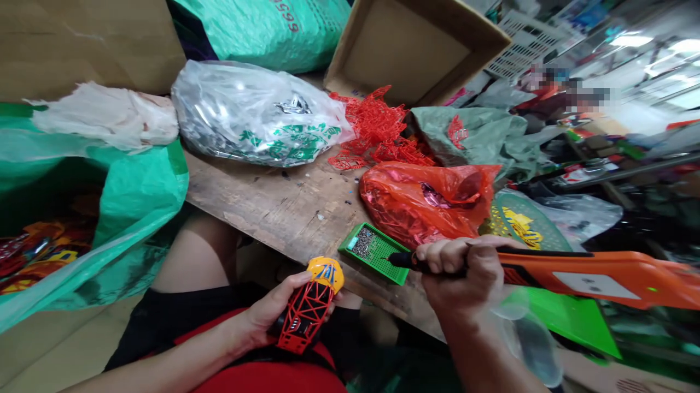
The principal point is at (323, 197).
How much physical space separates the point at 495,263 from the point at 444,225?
0.529 feet

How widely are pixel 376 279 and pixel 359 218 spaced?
0.158 metres

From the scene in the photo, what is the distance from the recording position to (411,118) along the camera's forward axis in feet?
1.670

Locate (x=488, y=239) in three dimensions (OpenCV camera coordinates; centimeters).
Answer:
(16.3, 5.5, 17.1)

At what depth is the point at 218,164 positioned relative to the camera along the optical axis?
340 millimetres

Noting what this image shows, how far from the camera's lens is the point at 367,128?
1.386 feet

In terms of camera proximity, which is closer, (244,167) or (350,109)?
(244,167)

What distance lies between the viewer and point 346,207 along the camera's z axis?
1.298 ft

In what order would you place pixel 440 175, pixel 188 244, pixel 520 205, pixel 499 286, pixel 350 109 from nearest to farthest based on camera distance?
pixel 499 286 → pixel 188 244 → pixel 440 175 → pixel 350 109 → pixel 520 205

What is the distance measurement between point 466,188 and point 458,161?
103mm

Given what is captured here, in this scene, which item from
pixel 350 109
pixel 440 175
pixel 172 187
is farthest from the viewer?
pixel 350 109

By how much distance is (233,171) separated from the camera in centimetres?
34.3

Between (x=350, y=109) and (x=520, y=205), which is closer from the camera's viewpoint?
(x=350, y=109)

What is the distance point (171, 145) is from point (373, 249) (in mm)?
447

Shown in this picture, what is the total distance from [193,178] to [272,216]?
167 mm

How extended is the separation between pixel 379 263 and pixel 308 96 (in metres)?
0.513

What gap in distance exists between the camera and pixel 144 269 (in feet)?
1.505

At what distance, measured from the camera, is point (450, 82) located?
0.585 m

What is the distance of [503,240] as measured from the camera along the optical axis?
0.168 metres

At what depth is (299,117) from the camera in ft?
1.284

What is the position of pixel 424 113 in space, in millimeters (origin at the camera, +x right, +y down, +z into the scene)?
(278, -305, 475)

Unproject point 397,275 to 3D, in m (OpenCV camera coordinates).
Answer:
(0.141, 0.197, 0.328)

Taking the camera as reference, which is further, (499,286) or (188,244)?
(188,244)
